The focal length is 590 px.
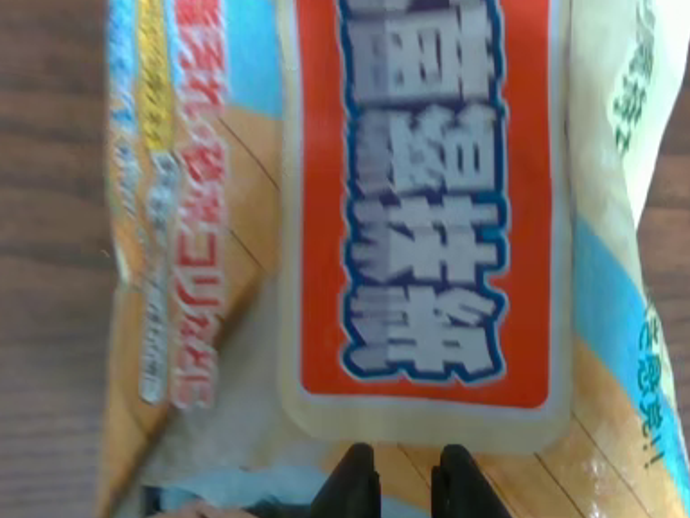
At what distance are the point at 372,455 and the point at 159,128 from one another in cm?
6.4

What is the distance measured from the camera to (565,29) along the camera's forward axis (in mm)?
89

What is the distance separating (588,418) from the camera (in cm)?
9.0

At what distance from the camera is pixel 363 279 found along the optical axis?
9.4 cm

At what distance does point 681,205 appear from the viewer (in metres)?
0.140

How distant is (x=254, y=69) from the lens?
3.81 inches

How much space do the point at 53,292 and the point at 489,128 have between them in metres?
0.098

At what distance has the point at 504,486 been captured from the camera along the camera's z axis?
3.59 inches

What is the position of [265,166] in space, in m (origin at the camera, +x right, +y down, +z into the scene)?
(-0.013, -0.015, 0.097)

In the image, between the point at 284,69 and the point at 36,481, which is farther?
the point at 36,481

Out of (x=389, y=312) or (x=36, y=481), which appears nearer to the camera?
(x=389, y=312)

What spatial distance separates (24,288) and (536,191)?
0.108 m

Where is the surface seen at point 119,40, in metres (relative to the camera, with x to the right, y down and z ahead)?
(-0.037, -0.036, 0.102)

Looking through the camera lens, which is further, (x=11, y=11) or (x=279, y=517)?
(x=11, y=11)

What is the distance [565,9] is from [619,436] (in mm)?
68

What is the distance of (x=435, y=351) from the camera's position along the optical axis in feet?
0.303

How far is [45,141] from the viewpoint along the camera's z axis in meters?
0.132

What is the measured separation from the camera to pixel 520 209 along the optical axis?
0.090 m

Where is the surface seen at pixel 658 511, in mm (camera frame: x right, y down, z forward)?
(52, 42, 90)

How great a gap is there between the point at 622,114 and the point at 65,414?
126 mm

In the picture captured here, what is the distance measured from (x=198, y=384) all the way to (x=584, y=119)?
77mm
